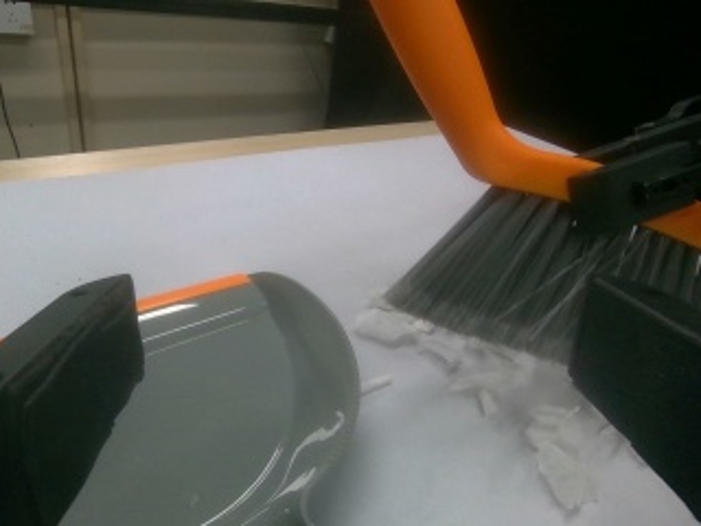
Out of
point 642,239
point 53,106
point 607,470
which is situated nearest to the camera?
point 642,239

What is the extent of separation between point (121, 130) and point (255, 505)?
1478mm

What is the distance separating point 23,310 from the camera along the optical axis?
22.4 cm

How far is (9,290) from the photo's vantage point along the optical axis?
0.234m

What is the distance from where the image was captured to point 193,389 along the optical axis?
0.664 feet

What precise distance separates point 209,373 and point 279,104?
64.92 inches

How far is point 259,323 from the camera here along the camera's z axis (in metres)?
0.247

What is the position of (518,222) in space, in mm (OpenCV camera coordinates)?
(63, -15, 185)

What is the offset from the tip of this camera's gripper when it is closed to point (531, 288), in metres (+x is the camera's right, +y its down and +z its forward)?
(0.068, 0.002, 0.070)

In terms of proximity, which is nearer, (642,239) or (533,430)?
(642,239)

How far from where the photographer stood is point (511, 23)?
1191 mm

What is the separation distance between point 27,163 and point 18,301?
0.241m

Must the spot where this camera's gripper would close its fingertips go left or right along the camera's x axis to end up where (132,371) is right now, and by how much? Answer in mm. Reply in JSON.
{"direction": "left", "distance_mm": 38}

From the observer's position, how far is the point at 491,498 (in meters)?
0.190

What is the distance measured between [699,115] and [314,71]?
67.07 inches

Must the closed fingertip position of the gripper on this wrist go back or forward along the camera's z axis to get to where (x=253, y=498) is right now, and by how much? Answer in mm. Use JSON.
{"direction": "forward", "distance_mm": 55}

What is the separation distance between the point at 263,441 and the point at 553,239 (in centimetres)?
13.6

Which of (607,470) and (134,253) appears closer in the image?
(607,470)

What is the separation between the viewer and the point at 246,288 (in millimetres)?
266

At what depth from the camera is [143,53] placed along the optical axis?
1.330 meters

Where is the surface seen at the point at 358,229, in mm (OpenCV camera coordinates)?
(5, -26, 363)

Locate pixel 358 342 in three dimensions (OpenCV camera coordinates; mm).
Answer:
(3, 42, 254)

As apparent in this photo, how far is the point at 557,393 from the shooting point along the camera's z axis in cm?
24.9

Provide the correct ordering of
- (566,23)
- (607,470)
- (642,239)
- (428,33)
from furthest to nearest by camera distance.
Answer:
(566,23)
(607,470)
(642,239)
(428,33)

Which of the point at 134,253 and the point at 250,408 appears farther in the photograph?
the point at 134,253

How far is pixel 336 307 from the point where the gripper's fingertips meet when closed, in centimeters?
16.3

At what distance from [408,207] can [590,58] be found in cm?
85.9
